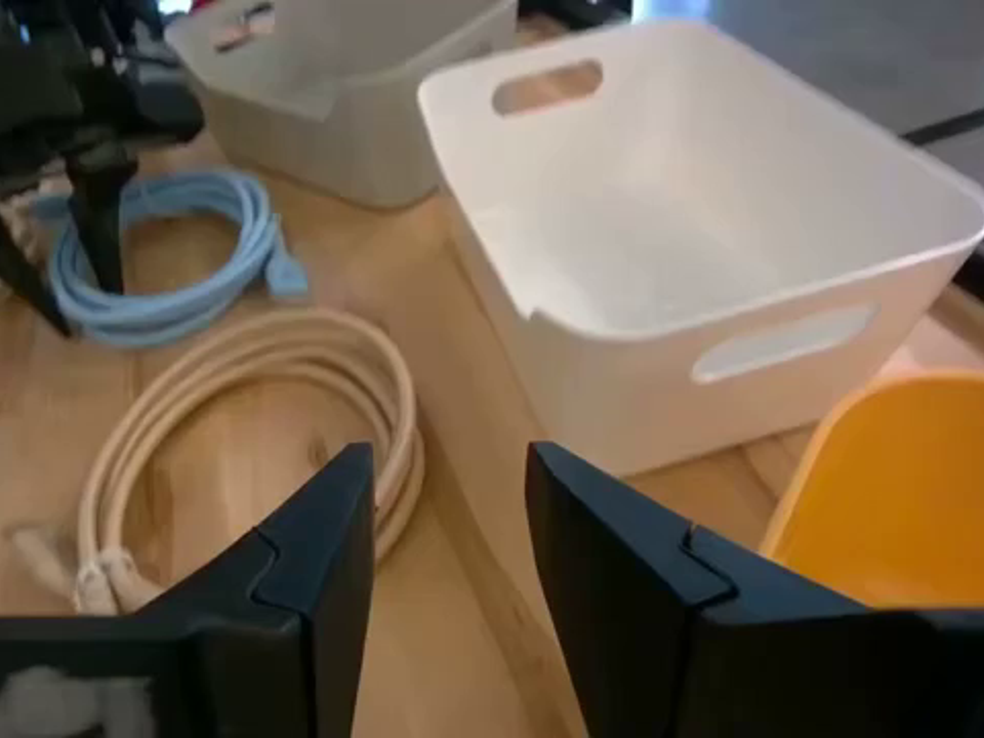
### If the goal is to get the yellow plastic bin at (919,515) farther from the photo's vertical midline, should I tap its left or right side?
left

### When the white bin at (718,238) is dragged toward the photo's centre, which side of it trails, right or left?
right

